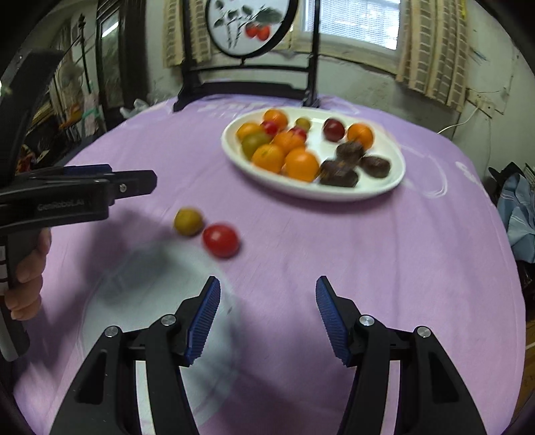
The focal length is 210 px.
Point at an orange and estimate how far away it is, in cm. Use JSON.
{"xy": [268, 157], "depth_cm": 20.1}
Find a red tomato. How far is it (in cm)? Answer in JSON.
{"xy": [220, 237], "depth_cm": 15.9}
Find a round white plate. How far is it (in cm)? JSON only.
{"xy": [318, 147], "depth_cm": 29.1}
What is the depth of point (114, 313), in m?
0.130
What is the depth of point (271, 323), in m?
0.137
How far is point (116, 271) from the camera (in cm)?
15.6
